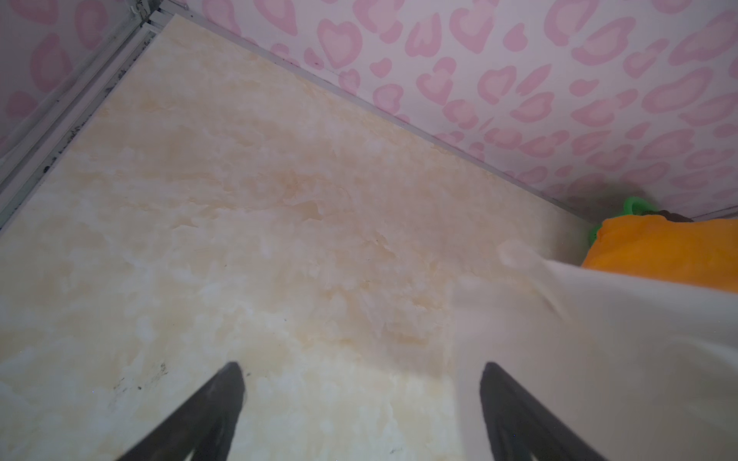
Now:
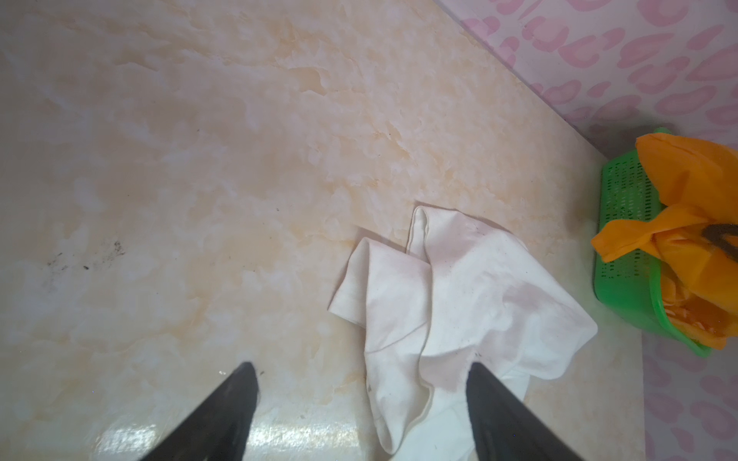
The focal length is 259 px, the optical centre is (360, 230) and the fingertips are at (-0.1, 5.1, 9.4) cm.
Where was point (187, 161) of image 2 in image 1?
[217, 291]
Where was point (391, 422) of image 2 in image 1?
out of view
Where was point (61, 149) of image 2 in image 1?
[131, 296]
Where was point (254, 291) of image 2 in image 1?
[266, 395]
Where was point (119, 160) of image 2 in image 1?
[169, 297]
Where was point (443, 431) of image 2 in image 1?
out of view
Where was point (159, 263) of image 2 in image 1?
[192, 378]
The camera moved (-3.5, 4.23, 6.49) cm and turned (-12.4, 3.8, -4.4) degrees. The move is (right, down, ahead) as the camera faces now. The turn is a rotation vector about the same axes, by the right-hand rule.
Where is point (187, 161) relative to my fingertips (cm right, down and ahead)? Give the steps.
In image 1: (217, 291)
Lens distortion: small, but non-square pixels can throw off triangulation
Estimated depth: about 21.8 cm
Right of the camera: about -14.6 cm
Down from the camera: about -5.4 cm
From the fingertips = (right, down, depth) - fingertips = (-14.6, -5.4, 21.8) - (-0.1, 5.1, 9.4) = (-14.5, -10.5, 12.4) cm
Is that point where the fingertips would close? no
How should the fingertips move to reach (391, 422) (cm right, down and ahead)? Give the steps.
In image 1: out of view, so can't triangulate
Estimated depth: about 22.8 cm
Right of the camera: about 2.7 cm
Down from the camera: about 15.9 cm
From the fingertips = (right, down, depth) - fingertips = (2.7, 15.9, 22.8) - (-0.1, 5.1, 9.4) = (2.8, 10.8, 13.4) cm
Is that point where the fingertips would close? no
